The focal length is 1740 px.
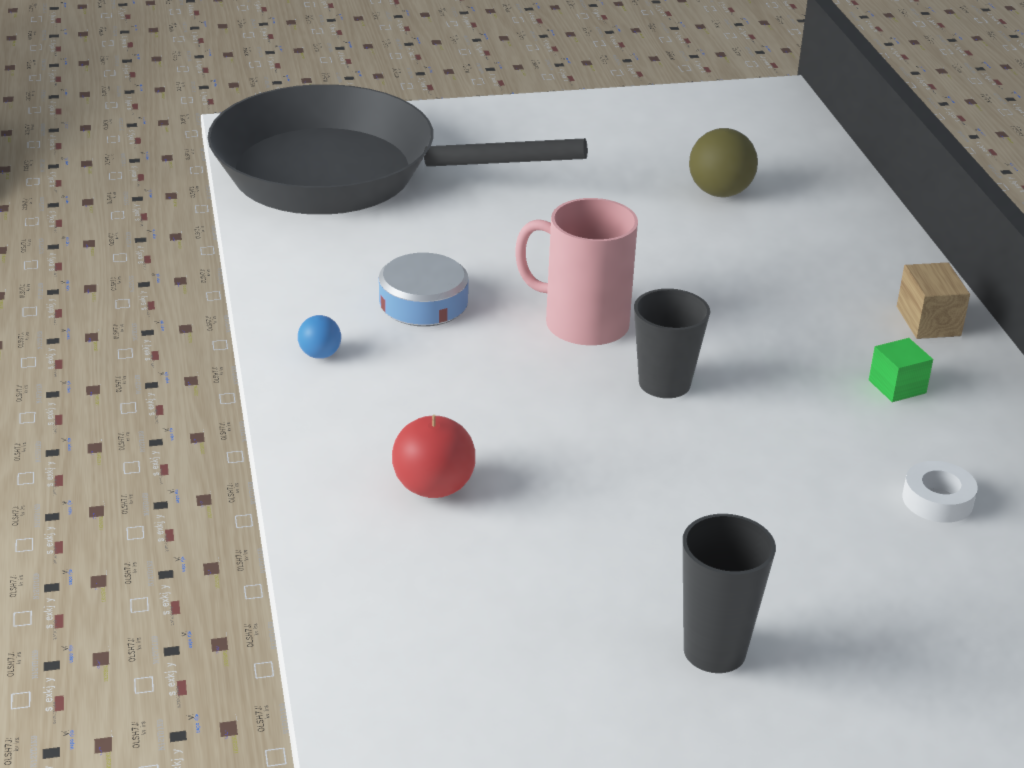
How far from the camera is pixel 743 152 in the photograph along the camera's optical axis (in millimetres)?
1819

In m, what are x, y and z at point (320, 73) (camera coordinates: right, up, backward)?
(-0.455, 0.738, -4.148)

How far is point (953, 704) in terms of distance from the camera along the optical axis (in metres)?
1.258

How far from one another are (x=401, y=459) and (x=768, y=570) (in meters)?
0.330

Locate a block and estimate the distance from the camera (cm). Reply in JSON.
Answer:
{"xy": [933, 300], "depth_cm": 162.5}

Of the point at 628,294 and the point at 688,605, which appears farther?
the point at 628,294

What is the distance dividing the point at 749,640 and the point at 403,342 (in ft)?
1.629

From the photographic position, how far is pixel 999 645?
4.296 feet

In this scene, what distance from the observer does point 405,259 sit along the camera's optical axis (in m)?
1.672

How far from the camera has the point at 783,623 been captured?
4.337 feet

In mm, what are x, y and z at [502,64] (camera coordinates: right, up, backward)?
(-23, 773, -4220)

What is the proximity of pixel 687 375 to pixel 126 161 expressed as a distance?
2469 mm

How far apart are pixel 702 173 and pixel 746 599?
2.320 ft

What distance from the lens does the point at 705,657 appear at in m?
1.268

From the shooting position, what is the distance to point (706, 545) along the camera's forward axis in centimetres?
126.9

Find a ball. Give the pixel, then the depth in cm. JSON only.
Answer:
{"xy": [723, 162], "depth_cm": 181.5}

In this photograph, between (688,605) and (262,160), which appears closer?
(688,605)

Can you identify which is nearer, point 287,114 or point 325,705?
point 325,705

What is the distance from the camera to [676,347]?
151.7 cm
